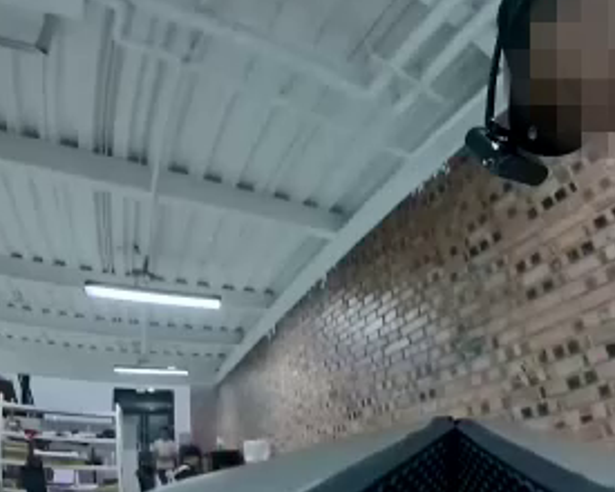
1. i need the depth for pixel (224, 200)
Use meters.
2.48
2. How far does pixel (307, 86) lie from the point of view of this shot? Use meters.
1.84
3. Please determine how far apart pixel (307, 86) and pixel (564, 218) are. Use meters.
1.49
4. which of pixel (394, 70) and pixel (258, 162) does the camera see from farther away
pixel (258, 162)
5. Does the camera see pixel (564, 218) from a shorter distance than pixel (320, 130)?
yes
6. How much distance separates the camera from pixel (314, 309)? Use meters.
2.86
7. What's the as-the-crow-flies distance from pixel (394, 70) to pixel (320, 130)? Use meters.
0.78
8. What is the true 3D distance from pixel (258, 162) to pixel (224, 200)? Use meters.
0.35
